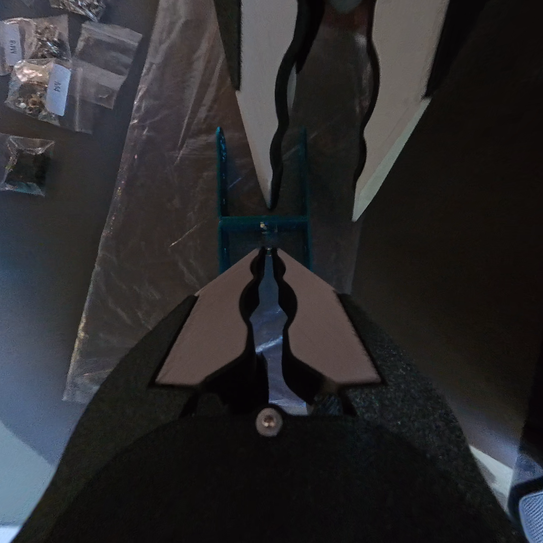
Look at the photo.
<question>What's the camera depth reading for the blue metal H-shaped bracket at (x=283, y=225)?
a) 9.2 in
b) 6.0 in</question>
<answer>b</answer>
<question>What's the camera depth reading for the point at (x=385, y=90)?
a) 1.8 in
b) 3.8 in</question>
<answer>b</answer>
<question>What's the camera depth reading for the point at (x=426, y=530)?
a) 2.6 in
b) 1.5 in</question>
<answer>b</answer>
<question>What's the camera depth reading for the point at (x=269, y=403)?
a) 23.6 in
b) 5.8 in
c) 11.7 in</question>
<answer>b</answer>
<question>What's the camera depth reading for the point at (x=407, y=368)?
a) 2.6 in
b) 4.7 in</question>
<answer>a</answer>
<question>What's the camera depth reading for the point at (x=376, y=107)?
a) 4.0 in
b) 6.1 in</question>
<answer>a</answer>
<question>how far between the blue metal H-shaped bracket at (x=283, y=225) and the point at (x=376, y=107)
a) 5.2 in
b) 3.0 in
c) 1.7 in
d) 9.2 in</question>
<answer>b</answer>
